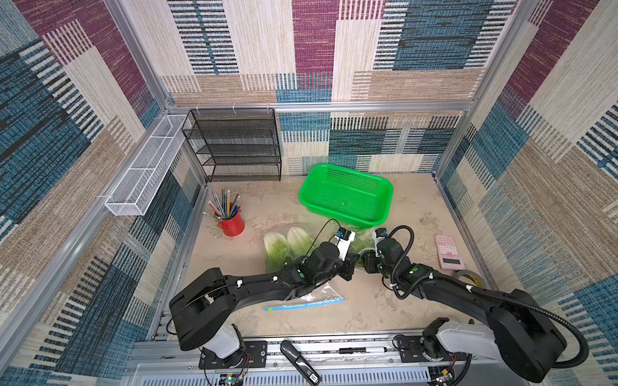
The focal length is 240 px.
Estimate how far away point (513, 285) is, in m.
0.813
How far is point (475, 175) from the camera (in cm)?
98.7
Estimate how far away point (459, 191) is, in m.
1.100
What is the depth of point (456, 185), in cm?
111.7
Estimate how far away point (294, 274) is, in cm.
62.6
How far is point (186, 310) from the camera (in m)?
0.456
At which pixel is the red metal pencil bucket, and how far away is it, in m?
(232, 227), 1.039 m
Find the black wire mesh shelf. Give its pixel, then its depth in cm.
(230, 144), 111.4 cm
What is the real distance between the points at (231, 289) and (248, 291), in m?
0.038
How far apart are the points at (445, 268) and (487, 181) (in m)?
0.360
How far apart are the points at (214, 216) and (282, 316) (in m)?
0.439
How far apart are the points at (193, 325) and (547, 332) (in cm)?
63.0
